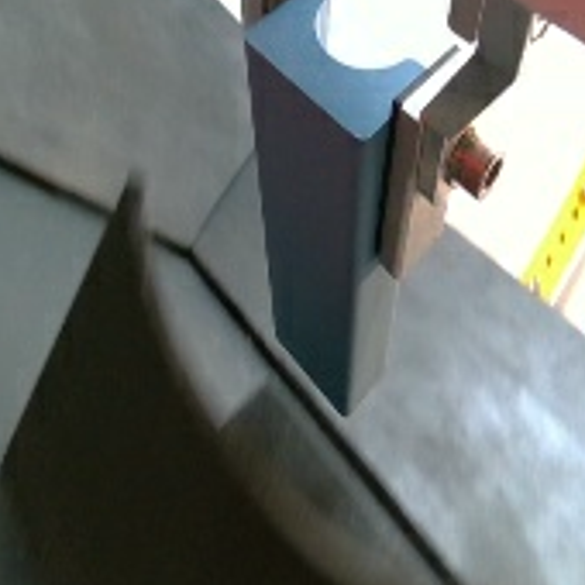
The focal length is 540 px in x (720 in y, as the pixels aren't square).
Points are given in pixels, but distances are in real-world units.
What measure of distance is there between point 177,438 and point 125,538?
23 millimetres

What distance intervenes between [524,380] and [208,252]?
0.258 m

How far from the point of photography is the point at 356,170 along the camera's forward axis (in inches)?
4.42

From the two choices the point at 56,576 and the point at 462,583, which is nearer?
the point at 56,576

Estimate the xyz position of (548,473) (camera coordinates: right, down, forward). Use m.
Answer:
(0.161, 0.085, 0.333)

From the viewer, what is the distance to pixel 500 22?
9.7 centimetres

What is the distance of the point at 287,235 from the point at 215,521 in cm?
6.2

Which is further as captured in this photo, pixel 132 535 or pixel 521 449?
pixel 521 449

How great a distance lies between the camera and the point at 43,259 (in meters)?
0.279

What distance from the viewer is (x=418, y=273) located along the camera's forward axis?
0.440m

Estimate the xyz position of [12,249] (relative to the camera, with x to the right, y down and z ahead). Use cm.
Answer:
(-13.6, -1.6, 26.5)

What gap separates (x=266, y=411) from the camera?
0.229m

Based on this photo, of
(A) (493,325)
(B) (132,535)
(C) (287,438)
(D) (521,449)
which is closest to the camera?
(B) (132,535)

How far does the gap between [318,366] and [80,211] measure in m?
0.257

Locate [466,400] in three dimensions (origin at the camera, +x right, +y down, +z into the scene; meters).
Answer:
(0.119, 0.056, 0.365)

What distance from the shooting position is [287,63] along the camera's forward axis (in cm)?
11.8

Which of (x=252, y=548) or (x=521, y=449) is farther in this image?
(x=521, y=449)

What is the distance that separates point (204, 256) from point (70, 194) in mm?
118

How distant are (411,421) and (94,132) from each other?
26.8 cm

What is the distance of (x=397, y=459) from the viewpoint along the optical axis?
0.340m

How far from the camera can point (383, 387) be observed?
14.63 inches

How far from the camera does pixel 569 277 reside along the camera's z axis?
48.6 cm

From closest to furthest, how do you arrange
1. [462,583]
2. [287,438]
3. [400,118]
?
[400,118] → [287,438] → [462,583]
